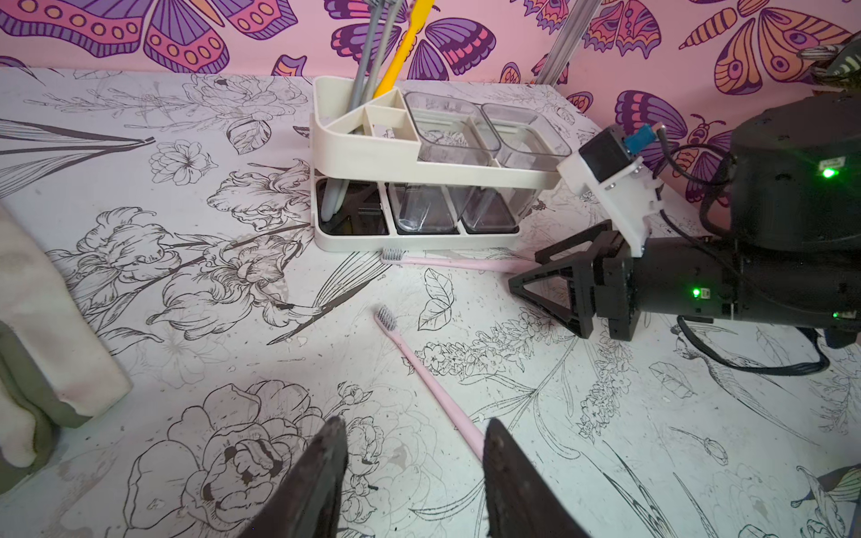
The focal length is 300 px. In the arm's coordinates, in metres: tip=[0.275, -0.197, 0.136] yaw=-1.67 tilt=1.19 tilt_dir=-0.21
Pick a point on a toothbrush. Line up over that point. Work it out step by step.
Toothbrush: at (384, 318)
Going straight down, the gripper lands at: (365, 485)
Offset right in the image: about 0.002 m
Offset up in the image: about 0.102 m
Image right, in the arm's axes = (cos(yaw), sin(yaw)) = (cos(-1.67), sin(-1.67)) = (-0.099, -0.995)
Image up, in the arm's axes = (-sin(yaw), cos(yaw)) = (0.995, -0.099)
Move = offset right * image right + offset up * image up = 0.002 * (-0.099, -0.995) + 0.102 * (0.995, -0.099) = (0.101, -0.012) m
Goal = tip + move = (0.275, -0.197) + (0.101, -0.012) = (0.376, -0.209) m
Length of the move = sqrt(0.101^2 + (-0.012)^2) = 0.102 m
Already lined up (within 0.02 m)? 0.102 >= 0.02, so no
